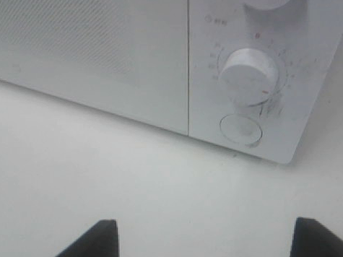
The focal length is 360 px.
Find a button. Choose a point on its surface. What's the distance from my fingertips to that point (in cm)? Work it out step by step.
Where the fingertips would meet: pixel (205, 246), depth ≈ 12.0 cm
Button: pixel (241, 129), depth ≈ 29.6 cm
Ahead = object depth - fingertip depth = 29.6 - 12.0 = 17.6 cm
Right of the fingertips ≈ 2.9 cm
Down from the fingertips ≈ -5.1 cm
Total distance = sqrt(ahead^2 + right^2 + down^2) = sqrt(17.6^2 + 2.9^2 + (-5.1)^2) = 18.6 cm
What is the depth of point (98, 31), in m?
0.272
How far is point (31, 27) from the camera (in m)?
0.293
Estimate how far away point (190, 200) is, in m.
0.306
